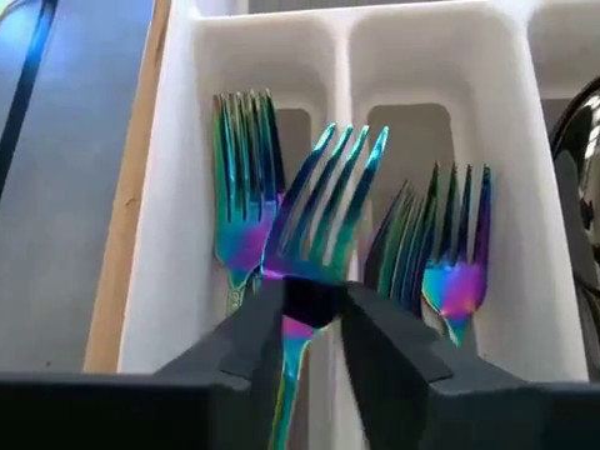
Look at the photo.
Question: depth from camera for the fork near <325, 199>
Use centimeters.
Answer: I'd estimate 12.6 cm.

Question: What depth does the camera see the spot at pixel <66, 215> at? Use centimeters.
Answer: It's roughly 128.2 cm from the lens.

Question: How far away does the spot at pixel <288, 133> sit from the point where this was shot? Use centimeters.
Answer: About 17.2 cm from the camera.

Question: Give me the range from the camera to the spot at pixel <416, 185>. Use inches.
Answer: Roughly 6.6 in.

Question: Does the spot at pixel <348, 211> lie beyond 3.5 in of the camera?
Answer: yes

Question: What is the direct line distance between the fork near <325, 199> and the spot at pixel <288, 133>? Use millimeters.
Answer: It comes to 57 mm.

